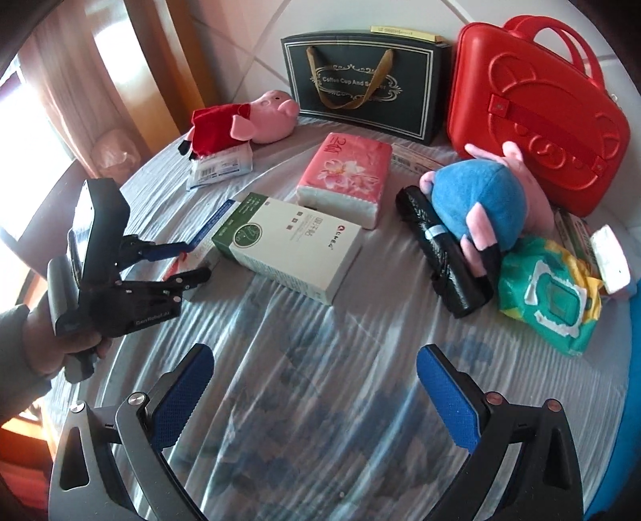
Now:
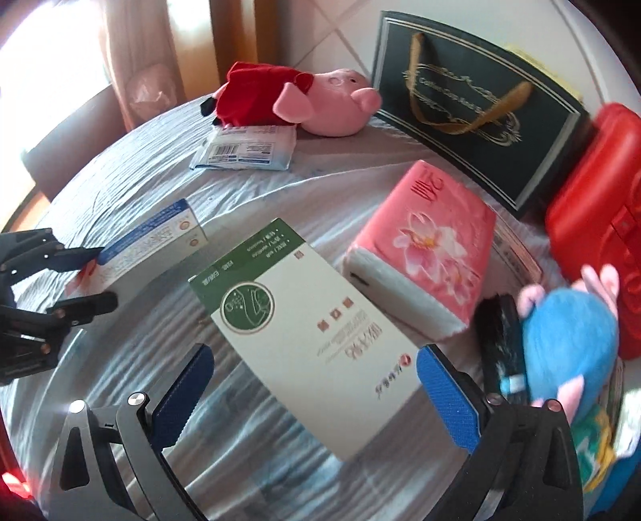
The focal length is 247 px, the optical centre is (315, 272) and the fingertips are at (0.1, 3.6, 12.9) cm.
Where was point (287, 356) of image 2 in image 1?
[275, 247]
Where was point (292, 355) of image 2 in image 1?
[277, 245]
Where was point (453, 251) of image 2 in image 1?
[355, 171]
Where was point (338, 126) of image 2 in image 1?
[277, 133]
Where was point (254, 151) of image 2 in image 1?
[227, 166]
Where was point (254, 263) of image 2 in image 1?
[244, 216]
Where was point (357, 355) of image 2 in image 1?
[312, 233]
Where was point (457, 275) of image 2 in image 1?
[360, 180]
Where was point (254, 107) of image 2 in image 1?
[217, 138]
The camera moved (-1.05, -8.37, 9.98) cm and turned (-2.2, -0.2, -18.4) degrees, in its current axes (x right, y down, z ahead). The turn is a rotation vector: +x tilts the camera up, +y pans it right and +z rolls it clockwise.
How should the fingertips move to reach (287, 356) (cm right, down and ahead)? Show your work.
Match in image 1: (275, 247)
Lens distortion: small
With the camera's turn undone = (275, 247) rotated by (2.2, 0.2, 18.4) degrees = (287, 226)
Shift in y = 226 - 356 = -130 px
Pixels from centre = 226 - 272 = -46 px
Depth = (focal length * move down - pixels from centre * move ahead) / shift = (247 * (-8.37) - (-46) * 9.98) / (-130) = (-2067.39 - (-459.08)) / (-130) = -1608.31 / (-130) = 12.4 cm
Right of the camera: about -1.5 cm
Down from the camera: about 4.4 cm
From the fingertips = (right, down, depth) - fingertips = (-1.5, 4.4, 12.4) - (0.1, 3.6, 12.9) = (-1.6, 0.8, -0.5) cm
Is that point where the fingertips would close? yes
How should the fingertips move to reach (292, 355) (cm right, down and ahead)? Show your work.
Match in image 1: (277, 245)
Lens distortion: small
With the camera's turn undone = (277, 245) rotated by (2.2, 0.2, 18.4) degrees = (290, 225)
Shift in y = 225 - 355 = -130 px
Pixels from centre = 225 - 272 = -47 px
Depth = (focal length * move down - pixels from centre * move ahead) / shift = (247 * (-8.37) - (-47) * 9.98) / (-130) = (-2067.39 - (-469.06)) / (-130) = -1598.33 / (-130) = 12.3 cm
Right of the camera: about -1.2 cm
Down from the camera: about 4.3 cm
From the fingertips = (right, down, depth) - fingertips = (-1.2, 4.3, 12.3) - (0.1, 3.6, 12.9) = (-1.3, 0.7, -0.6) cm
Is that point where the fingertips would close? yes
